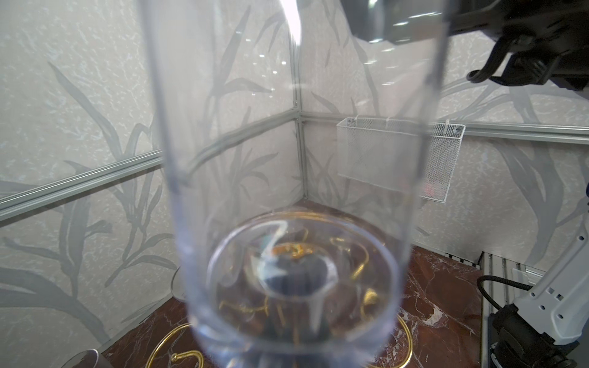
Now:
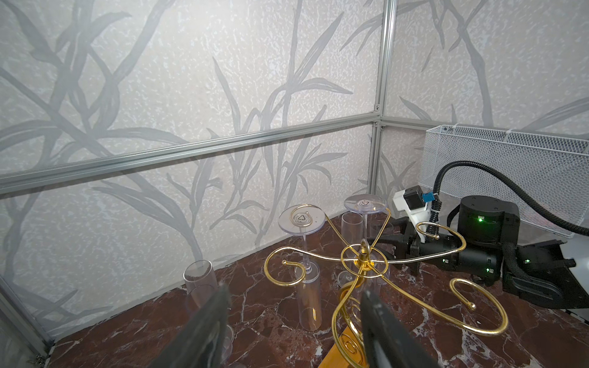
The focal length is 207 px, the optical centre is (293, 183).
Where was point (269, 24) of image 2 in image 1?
[135, 18]
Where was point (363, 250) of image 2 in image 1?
moved
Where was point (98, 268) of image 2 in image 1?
out of view
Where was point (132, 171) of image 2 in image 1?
out of view
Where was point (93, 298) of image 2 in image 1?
out of view
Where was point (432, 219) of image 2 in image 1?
moved
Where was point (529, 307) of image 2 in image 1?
[428, 262]
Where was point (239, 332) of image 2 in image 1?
out of view
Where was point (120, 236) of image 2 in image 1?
out of view
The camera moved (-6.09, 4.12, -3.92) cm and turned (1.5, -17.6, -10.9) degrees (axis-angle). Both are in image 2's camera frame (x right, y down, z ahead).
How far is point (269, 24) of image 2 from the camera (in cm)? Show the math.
In image 1: (135, 18)
Lens distortion: small, but non-square pixels can throw off triangulation
Depth by eye ≈ 58.8 cm
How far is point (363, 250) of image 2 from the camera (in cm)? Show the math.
In image 1: it moved, so can't triangulate
Depth by eye ≈ 26.4 cm
